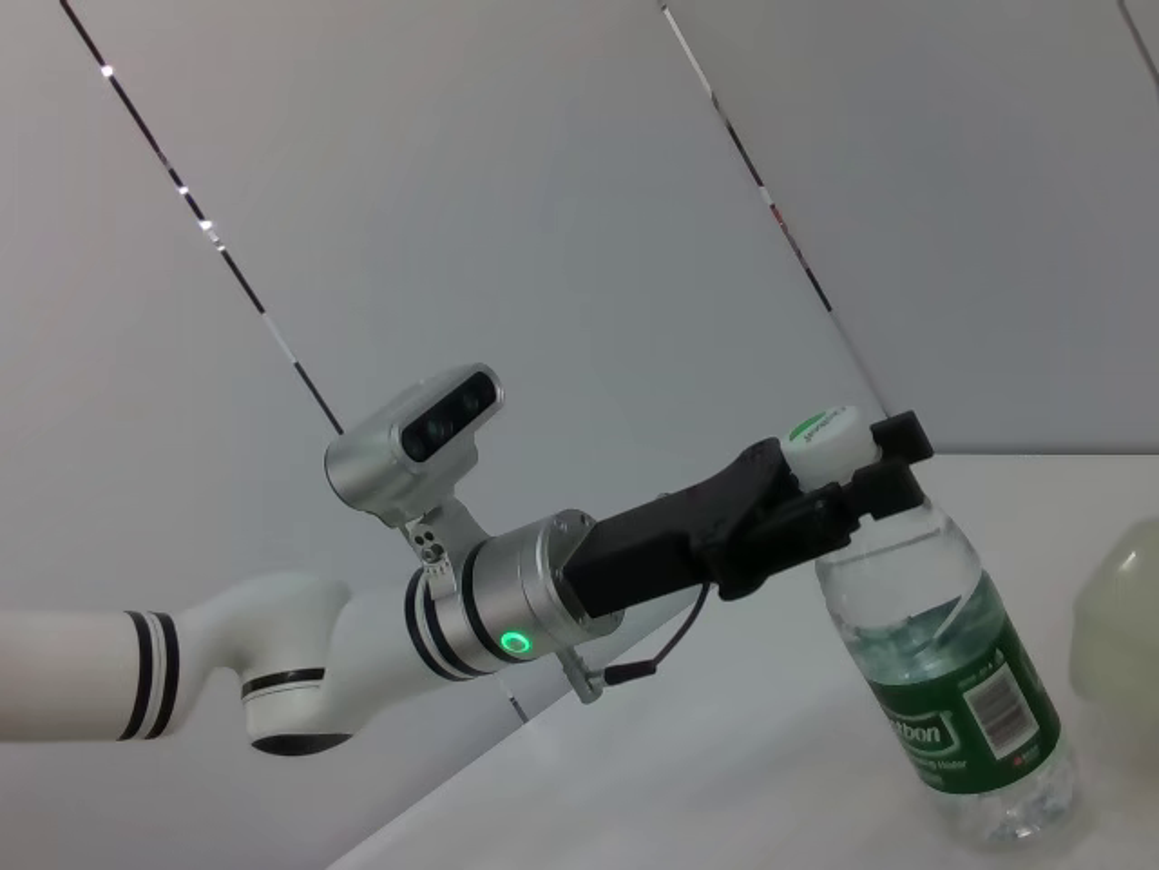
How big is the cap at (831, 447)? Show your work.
Physical size ≈ 3.2 cm
Endpoints: (790, 468), (868, 429)
Size in pixels = √((868 - 790)² + (468 - 429)²) = 87 px
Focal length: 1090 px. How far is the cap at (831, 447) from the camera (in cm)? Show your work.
Depth = focal length · physical size / size in pixels = 1090 · 3.2 / 87 = 40.1 cm
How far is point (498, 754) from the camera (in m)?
0.833
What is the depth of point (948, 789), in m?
0.424
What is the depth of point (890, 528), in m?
0.398
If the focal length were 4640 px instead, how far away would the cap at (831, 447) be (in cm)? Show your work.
Depth = focal length · physical size / size in pixels = 4640 · 3.2 / 87 = 170.7 cm
